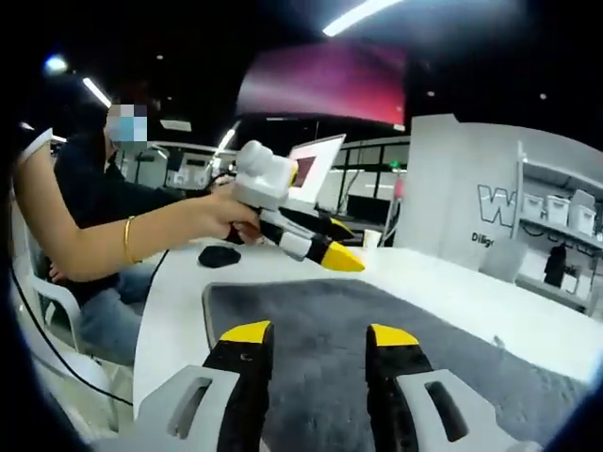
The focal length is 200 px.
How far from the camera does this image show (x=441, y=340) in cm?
22.1

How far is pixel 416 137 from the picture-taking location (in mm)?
2500

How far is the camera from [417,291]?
1.397 ft

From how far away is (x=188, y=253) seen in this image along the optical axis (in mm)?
408

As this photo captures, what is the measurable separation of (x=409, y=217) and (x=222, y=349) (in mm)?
2958

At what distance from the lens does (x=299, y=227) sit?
24.0cm

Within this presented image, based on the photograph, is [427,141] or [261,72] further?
[427,141]

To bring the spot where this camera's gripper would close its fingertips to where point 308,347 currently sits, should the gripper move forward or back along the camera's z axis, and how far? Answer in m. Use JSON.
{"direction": "forward", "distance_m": 0.075}

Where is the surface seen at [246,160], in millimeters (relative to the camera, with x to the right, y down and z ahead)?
(-80, -89, 220)

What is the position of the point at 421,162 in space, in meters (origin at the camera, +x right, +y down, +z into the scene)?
(1.595, -1.052, 2.483)

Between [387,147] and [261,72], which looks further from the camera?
[387,147]

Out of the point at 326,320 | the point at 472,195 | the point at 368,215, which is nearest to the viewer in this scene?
the point at 326,320

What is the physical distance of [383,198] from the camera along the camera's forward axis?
371.8 centimetres

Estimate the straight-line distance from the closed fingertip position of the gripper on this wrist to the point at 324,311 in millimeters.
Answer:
176

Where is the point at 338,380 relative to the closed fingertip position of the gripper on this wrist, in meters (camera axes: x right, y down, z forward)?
(0.014, 0.086, 0.026)

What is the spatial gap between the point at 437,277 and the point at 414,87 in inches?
100.60

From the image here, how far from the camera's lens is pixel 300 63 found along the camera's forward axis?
53.2 centimetres

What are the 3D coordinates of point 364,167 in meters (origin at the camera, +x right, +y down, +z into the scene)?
(1.141, -1.486, 4.156)

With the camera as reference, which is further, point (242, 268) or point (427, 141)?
point (427, 141)

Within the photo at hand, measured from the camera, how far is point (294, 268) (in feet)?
1.509

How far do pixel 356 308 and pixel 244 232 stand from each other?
0.215m

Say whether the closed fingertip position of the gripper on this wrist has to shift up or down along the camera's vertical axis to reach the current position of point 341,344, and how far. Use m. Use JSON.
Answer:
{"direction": "down", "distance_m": 0.078}

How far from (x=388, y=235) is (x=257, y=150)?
2.871 meters

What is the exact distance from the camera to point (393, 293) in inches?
15.71

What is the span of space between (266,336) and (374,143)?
4552 mm

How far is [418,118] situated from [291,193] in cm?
299.7

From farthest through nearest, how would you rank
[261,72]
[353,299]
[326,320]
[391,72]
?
[261,72]
[391,72]
[353,299]
[326,320]
